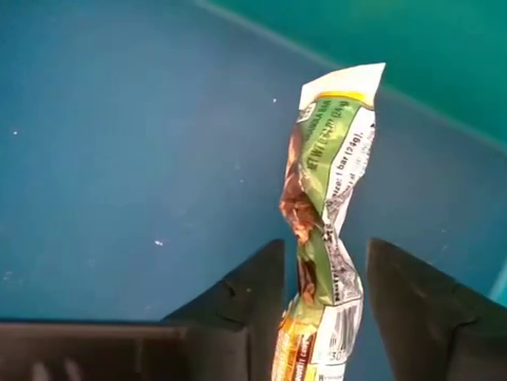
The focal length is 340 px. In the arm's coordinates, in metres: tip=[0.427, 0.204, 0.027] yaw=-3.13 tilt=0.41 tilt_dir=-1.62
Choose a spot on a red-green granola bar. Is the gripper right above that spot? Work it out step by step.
Red-green granola bar: pixel (329, 159)
Going straight down, the gripper lands at: (315, 254)
Error right in the image ≈ 0.003 m
Error up in the image ≈ 0.029 m
Image right, in the arm's axes = (cos(yaw), sin(yaw)) = (cos(-3.13), sin(-3.13)) = (-1.000, -0.012)
Image up, in the arm's axes = (-sin(yaw), cos(yaw)) = (0.012, -1.000)
Move = error right × image right + error up × image up = 0.003 × (-1.000, -0.012) + 0.029 × (0.012, -1.000) = (-0.003, -0.029) m
Goal = tip + move = (0.427, 0.204) + (-0.003, -0.029) = (0.424, 0.175) m
Distance to move = √((-0.003)² + (-0.029)²) = 0.029 m
Lined up (within 0.02 m)? 0.029 ≥ 0.02, so no
